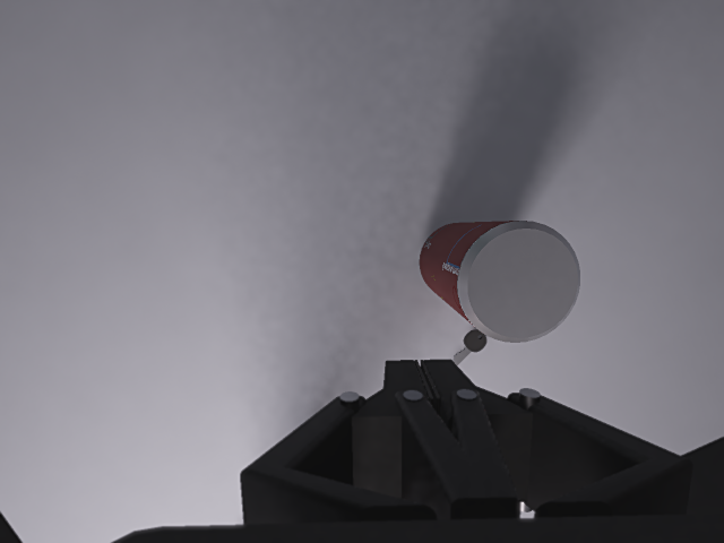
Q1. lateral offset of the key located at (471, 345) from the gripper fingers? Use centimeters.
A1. 8.1 right

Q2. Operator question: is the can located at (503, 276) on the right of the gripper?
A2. Yes

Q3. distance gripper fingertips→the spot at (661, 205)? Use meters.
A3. 0.317

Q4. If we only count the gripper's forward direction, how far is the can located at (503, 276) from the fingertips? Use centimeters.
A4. 7.1

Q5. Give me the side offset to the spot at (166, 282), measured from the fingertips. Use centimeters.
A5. 18.6 left

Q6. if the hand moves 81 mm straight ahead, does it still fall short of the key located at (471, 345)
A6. Yes

